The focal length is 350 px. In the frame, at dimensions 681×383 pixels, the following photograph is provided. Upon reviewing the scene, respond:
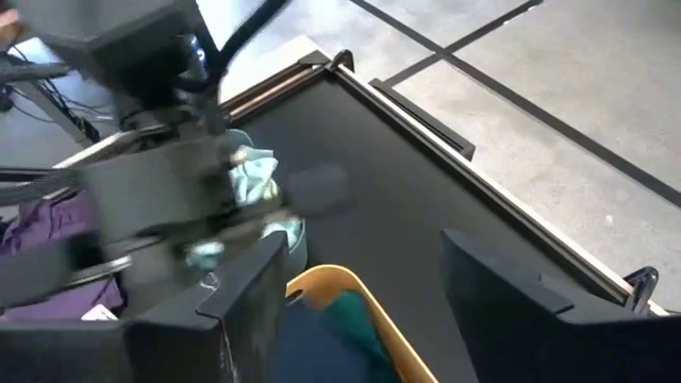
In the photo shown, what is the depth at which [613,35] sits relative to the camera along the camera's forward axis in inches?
79.83

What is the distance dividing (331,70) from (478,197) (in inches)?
18.76

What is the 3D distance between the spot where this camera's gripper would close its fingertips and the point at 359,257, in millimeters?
467

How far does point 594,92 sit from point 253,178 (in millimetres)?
2019

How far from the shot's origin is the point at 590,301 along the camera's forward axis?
6.5 centimetres

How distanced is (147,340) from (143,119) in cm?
18.3

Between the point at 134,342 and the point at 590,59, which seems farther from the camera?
the point at 590,59

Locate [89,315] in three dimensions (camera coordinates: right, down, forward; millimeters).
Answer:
(-403, 200, 553)

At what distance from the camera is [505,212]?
57.2 centimetres

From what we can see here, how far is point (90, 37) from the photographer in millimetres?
138

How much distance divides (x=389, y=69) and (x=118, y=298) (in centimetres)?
189.0

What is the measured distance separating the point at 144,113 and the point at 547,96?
210.4cm

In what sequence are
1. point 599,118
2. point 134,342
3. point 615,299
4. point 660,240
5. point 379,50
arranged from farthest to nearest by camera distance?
point 379,50
point 599,118
point 660,240
point 615,299
point 134,342

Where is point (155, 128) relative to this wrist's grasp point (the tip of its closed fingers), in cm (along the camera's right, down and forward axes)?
(-11.1, -5.3, 7.8)

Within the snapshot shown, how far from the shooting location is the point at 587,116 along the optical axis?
173.5cm

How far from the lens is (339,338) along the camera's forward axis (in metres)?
0.450

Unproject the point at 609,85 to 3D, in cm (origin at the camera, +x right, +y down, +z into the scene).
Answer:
(143.4, -56.2, 182.5)

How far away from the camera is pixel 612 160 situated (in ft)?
5.181

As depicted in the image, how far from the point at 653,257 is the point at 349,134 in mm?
1386

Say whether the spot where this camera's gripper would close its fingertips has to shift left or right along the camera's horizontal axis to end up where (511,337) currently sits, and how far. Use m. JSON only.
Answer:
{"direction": "right", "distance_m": 0.025}

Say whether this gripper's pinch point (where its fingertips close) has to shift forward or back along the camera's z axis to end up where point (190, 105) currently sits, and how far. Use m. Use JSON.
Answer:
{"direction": "forward", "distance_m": 0.091}

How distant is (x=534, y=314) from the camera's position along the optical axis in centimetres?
6.5

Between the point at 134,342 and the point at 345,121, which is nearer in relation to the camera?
the point at 134,342

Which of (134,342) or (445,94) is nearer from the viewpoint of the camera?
(134,342)

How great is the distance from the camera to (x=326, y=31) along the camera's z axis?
239.6cm

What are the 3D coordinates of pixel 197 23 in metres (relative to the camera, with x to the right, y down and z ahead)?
(-0.076, -0.090, 0.185)

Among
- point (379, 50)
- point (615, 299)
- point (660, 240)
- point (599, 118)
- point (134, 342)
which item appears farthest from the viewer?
point (379, 50)
